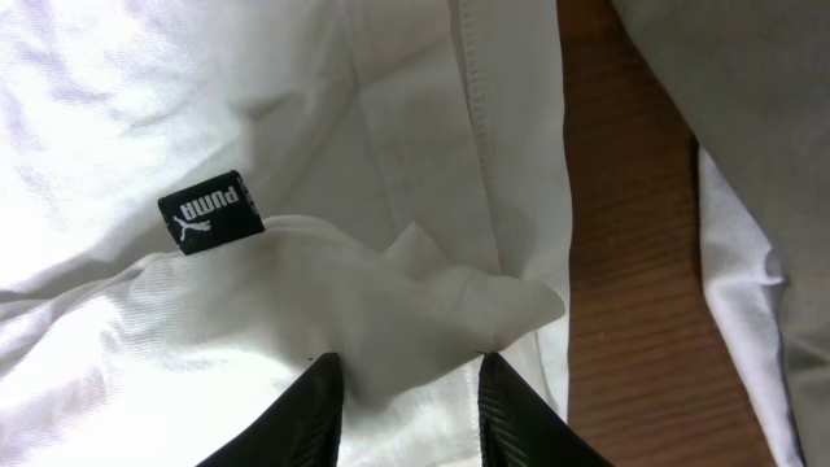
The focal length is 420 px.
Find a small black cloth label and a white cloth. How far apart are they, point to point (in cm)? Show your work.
Small black cloth label: pixel (209, 212), depth ≈ 10.7 cm
White cloth: pixel (742, 270), depth ≈ 11.2 cm
Difference across the image ≈ 14.1 cm
Depth difference = 11.2 − 10.7 = 0.5 cm
Total distance = √(difference across the image² + depth difference²) = √(14.1² + 0.5²) = 14.1 cm
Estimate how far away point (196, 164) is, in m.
0.11
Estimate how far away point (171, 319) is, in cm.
11.3
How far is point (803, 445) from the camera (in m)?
0.13
